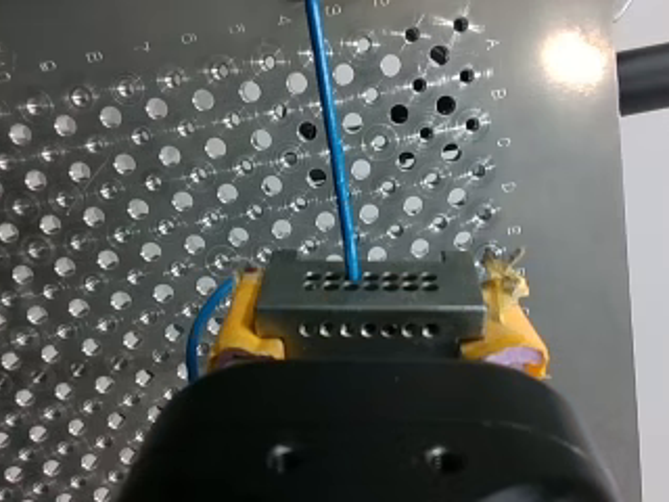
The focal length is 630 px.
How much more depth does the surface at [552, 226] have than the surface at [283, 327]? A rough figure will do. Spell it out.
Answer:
eighteen centimetres
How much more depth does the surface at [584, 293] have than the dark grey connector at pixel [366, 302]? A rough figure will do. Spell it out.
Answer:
nineteen centimetres
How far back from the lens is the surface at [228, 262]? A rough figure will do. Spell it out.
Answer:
thirty-one centimetres
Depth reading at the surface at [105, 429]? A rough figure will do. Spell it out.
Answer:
thirty-four centimetres
